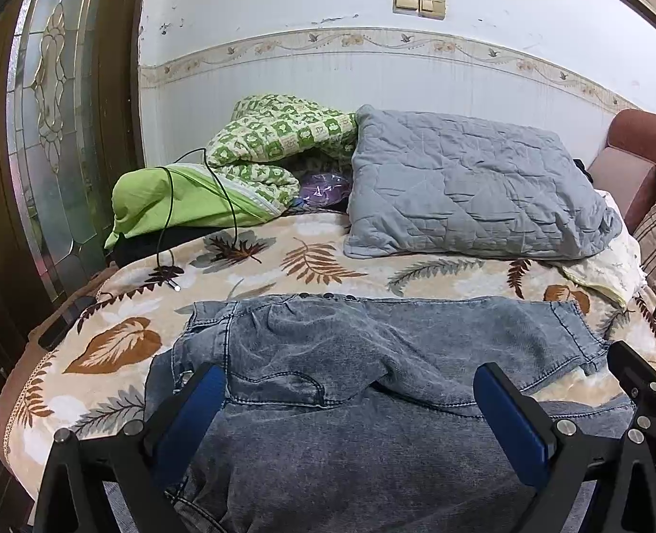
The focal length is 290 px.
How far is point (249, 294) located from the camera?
45.0cm

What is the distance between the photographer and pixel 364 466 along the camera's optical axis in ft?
0.643

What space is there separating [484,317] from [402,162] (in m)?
0.365

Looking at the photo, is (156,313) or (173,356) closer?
(173,356)

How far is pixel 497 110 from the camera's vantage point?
0.772m

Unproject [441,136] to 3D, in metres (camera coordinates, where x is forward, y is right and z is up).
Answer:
(0.588, 0.254, 0.301)

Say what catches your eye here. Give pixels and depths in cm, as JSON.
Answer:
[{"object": "pants", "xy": [373, 382], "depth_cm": 26.2}, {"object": "bed", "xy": [109, 348], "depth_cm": 31.4}]

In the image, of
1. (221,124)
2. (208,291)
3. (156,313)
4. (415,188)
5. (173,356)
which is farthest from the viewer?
(221,124)

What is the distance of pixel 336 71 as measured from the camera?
811mm

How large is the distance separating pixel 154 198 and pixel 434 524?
672 mm

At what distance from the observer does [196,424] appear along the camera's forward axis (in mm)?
80

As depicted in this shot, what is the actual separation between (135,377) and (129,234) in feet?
1.207

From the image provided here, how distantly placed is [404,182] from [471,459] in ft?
1.631

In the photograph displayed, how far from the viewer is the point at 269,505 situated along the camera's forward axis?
0.522 ft

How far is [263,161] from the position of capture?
63.6 cm

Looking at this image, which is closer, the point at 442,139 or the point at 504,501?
the point at 504,501

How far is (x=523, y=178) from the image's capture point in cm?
51.0

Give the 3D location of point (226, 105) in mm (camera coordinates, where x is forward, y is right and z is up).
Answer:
(908, -375, 588)
